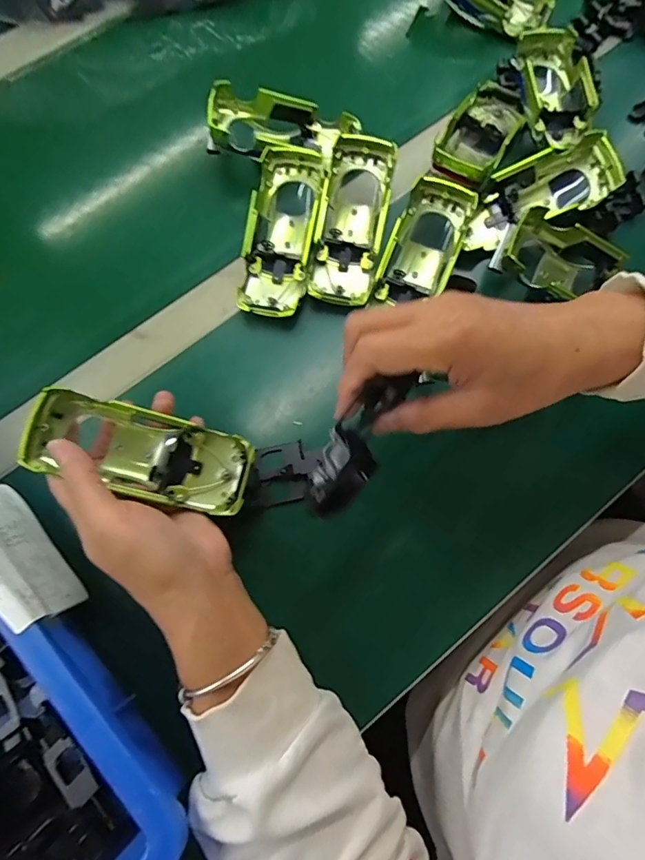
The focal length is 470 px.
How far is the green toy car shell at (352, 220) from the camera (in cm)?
38.9
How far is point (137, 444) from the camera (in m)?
0.28
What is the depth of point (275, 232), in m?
0.37
